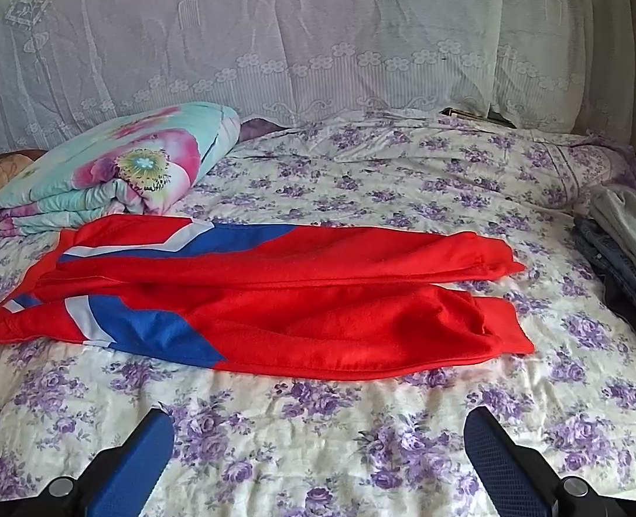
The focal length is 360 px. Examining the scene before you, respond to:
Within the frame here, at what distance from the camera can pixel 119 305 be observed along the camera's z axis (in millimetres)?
310

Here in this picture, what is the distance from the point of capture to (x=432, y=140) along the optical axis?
68.3cm

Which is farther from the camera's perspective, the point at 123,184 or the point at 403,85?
the point at 403,85

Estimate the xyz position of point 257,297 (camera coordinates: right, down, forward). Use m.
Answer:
(-0.060, 0.039, 0.358)

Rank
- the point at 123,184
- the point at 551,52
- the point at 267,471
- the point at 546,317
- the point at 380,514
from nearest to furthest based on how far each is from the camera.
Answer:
the point at 380,514
the point at 267,471
the point at 546,317
the point at 123,184
the point at 551,52

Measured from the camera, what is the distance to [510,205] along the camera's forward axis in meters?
0.594

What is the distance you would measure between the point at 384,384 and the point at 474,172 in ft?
1.769

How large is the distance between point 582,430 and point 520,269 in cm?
24.4

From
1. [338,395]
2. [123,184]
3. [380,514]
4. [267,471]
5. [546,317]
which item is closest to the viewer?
[380,514]

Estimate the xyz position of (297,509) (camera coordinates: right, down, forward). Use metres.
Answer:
(-0.013, 0.155, 0.186)

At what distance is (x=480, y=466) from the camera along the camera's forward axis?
0.088m

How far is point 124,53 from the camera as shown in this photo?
694mm

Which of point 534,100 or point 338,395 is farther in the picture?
point 534,100

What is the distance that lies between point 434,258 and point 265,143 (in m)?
0.553

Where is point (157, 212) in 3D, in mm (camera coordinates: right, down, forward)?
(-238, -75, 499)

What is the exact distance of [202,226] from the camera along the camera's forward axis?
483mm

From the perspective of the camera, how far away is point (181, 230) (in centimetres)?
46.6

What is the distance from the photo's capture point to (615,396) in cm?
24.5

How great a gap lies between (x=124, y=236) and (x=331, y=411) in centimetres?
36.4

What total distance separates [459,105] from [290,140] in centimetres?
39.2

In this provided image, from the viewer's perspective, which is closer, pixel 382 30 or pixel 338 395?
pixel 338 395

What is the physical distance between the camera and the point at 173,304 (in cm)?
35.3

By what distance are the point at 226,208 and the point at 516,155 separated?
58.6 centimetres
